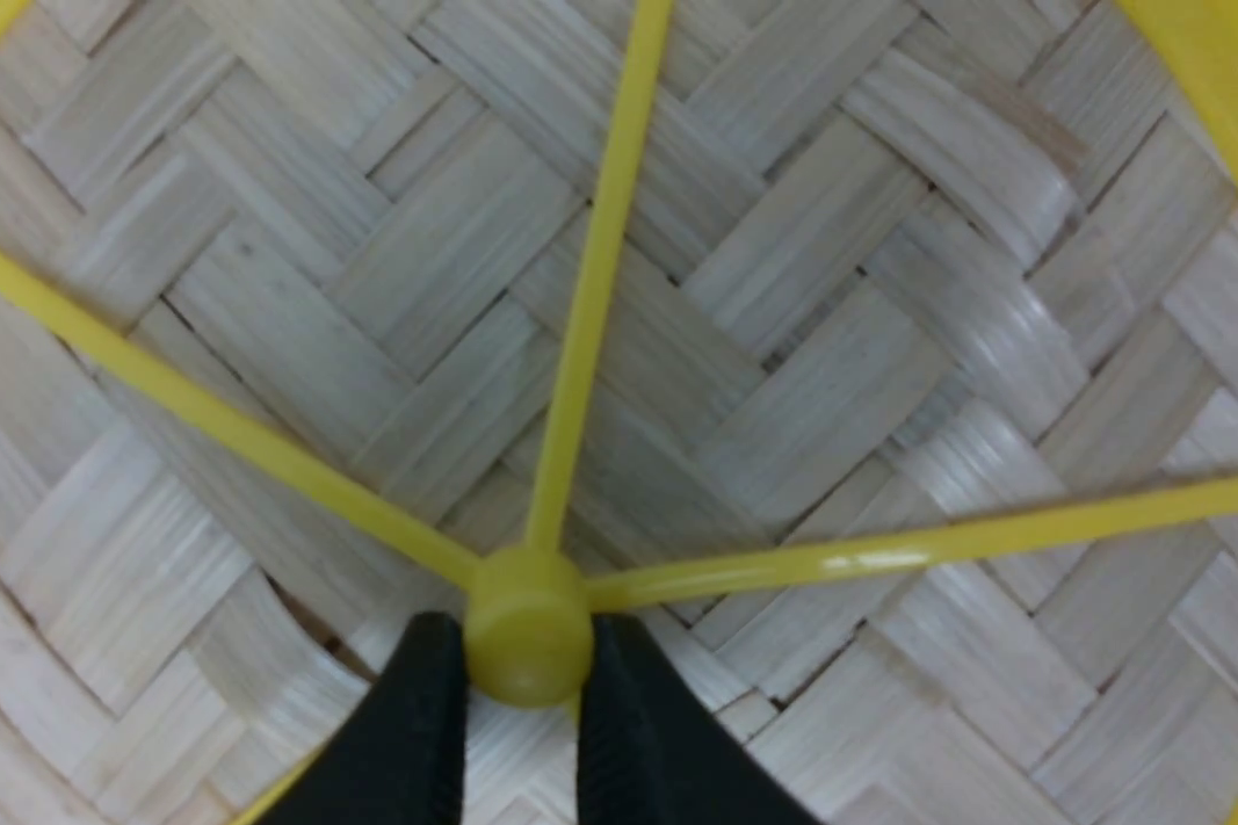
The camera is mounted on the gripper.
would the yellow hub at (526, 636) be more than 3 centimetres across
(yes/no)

No

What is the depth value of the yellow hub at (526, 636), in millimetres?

110 millimetres

